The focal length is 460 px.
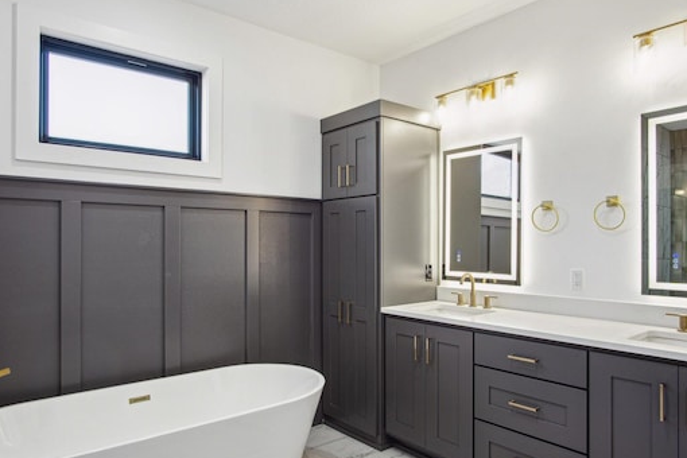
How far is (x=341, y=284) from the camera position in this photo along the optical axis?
332 cm

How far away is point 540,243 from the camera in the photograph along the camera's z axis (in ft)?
9.31

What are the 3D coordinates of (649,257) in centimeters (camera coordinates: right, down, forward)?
(157, 15, 237)

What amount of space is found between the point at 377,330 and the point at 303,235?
0.91m

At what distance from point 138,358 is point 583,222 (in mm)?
2694

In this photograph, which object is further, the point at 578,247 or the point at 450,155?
the point at 450,155

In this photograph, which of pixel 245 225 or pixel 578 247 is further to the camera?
pixel 245 225

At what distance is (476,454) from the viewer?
2463 mm

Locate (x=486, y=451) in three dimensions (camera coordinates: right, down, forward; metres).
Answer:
(0.76, 1.19, 2.42)

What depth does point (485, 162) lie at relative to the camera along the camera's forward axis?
3.15 m

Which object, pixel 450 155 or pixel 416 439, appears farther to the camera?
pixel 450 155

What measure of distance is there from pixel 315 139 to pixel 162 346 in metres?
1.82

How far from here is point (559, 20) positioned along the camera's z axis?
2.79 m

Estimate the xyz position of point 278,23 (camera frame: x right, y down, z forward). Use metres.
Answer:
(-0.45, -1.40, 3.24)

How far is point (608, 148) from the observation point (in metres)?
2.56

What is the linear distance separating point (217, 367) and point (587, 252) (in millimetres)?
2370

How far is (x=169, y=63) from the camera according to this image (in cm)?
293

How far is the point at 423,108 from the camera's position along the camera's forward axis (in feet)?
11.7

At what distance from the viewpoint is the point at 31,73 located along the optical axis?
7.81 feet

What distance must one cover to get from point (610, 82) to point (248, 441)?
264 cm

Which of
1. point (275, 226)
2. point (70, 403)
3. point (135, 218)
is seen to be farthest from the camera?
point (275, 226)

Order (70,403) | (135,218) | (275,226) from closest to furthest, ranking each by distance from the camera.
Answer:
1. (70,403)
2. (135,218)
3. (275,226)

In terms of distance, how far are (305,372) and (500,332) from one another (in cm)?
119
